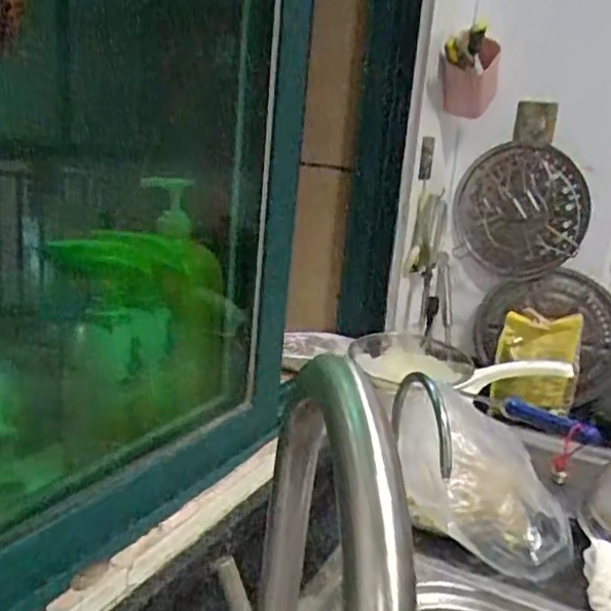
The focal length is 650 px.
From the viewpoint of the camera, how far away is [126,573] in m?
0.516

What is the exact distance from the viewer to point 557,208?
3.383 feet

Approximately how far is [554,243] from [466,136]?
0.738 ft

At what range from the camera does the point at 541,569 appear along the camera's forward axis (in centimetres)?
66.7

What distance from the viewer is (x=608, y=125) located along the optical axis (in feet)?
3.510

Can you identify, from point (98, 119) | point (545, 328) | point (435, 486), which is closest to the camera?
point (98, 119)

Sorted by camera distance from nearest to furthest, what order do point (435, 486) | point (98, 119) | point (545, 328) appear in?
point (98, 119)
point (435, 486)
point (545, 328)

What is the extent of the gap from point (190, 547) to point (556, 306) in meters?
0.740

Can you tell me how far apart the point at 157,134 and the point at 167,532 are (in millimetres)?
335

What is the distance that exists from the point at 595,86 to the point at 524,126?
134 mm

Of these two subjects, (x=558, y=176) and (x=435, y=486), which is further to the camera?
(x=558, y=176)

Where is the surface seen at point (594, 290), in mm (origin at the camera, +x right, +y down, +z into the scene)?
(467, -25, 1045)

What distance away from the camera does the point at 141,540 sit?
0.539 meters

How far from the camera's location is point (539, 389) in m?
1.009

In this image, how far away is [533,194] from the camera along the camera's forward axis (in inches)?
40.86

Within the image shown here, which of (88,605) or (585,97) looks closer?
(88,605)

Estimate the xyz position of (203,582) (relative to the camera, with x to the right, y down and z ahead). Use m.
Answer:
(-0.090, 0.244, 0.570)

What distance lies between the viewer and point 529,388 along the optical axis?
100.4cm

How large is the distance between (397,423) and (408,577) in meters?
0.402

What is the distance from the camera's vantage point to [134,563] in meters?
0.526

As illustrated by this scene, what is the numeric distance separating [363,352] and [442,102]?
0.382m

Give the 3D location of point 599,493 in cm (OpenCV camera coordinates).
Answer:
(33.5, 21.5, 73.8)

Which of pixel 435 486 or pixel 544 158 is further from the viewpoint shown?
pixel 544 158
